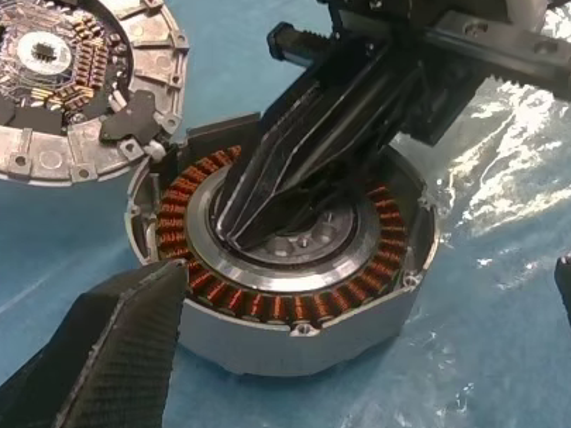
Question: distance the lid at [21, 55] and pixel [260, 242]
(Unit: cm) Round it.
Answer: 9cm

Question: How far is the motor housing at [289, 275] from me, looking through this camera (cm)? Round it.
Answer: 15cm

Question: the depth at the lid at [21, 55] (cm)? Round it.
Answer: 17cm

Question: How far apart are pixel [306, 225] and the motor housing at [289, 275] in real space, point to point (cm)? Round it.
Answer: 2cm

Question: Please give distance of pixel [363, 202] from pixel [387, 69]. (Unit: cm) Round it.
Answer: 4cm

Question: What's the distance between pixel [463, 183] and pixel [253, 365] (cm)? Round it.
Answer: 13cm

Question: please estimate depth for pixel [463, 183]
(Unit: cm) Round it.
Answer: 23cm

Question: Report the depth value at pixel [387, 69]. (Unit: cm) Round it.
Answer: 16cm

